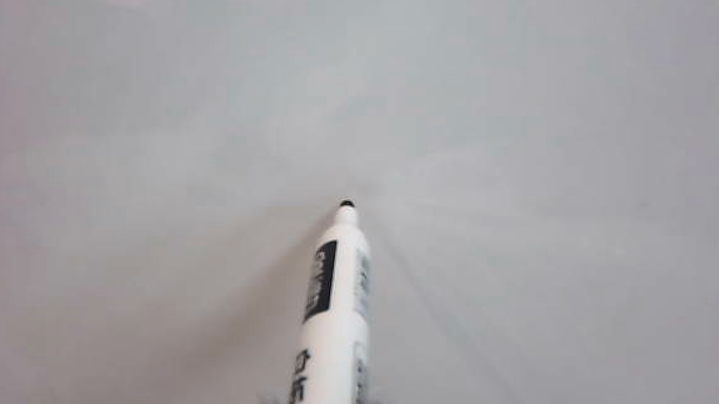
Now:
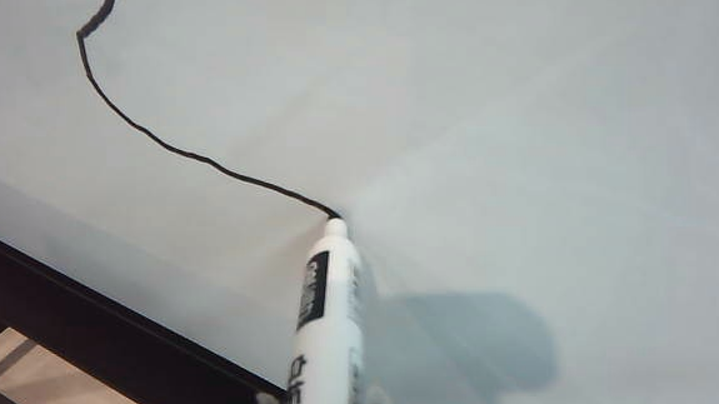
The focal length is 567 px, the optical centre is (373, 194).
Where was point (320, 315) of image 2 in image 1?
moved
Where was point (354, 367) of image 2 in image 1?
moved
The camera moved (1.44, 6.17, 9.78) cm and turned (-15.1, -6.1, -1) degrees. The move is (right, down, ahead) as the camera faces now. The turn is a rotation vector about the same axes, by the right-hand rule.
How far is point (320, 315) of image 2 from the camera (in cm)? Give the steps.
Same point in image 1: it moved, so can't triangulate
Depth by eye ≈ 12.1 cm
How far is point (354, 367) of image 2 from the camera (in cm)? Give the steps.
Same point in image 1: it moved, so can't triangulate
Depth by eye ≈ 11.0 cm
